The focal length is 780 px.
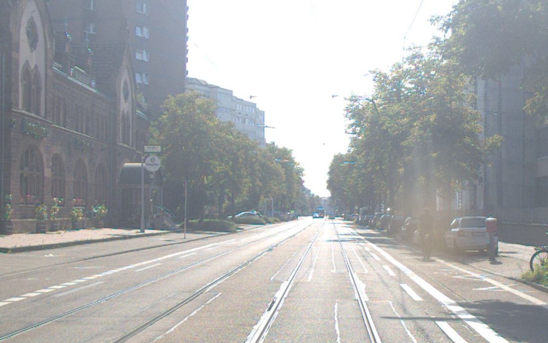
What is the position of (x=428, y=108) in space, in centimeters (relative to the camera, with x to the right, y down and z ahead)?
(739, -290, 3706)

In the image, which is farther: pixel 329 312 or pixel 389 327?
pixel 329 312

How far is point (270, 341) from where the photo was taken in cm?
933

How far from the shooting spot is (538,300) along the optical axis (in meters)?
13.9

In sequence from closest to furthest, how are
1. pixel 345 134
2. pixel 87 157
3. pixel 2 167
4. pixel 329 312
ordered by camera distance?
pixel 329 312 → pixel 2 167 → pixel 87 157 → pixel 345 134

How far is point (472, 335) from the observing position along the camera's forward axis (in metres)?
9.75

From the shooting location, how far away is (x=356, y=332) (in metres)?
10.0

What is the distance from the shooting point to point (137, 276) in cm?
1871

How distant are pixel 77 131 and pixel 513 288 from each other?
114 ft

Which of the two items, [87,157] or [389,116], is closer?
[87,157]

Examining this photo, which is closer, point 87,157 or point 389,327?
point 389,327

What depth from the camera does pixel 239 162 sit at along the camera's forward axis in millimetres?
65120

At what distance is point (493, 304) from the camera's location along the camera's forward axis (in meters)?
13.1

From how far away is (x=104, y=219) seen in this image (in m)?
51.2

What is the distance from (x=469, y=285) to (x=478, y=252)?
49.1 ft

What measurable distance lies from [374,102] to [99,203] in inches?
789

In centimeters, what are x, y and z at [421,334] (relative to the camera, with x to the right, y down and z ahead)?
(192, 201, 1000)

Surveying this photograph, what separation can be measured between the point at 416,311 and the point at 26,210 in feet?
95.1

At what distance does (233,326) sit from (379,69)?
4623 cm

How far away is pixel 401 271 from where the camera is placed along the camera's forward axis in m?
20.3

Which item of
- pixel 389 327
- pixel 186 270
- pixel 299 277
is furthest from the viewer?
pixel 186 270

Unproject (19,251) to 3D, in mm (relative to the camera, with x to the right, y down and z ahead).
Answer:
(-8478, 2568, 27035)

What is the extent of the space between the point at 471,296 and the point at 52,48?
31430 millimetres
